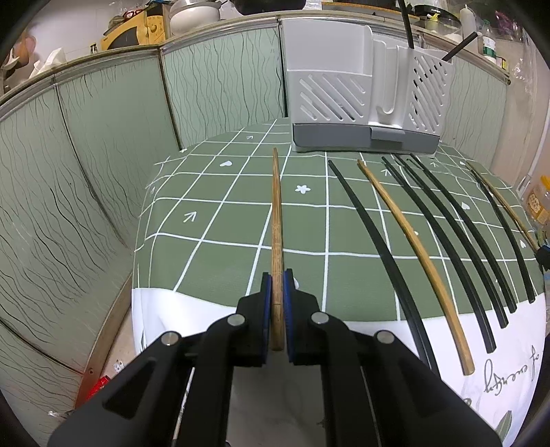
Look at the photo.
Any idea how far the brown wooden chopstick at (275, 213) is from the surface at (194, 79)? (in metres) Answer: They're about 0.708 metres apart.
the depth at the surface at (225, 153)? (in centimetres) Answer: It's 27.7 centimetres away.
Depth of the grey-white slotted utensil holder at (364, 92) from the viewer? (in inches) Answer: I'd say 8.0 inches.
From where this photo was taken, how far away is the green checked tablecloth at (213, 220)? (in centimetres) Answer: Looks like 17.8 centimetres.
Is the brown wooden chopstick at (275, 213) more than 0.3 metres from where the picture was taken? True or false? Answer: false
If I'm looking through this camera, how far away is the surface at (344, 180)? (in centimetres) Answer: The camera is 20.5 centimetres from the surface at (344, 180).
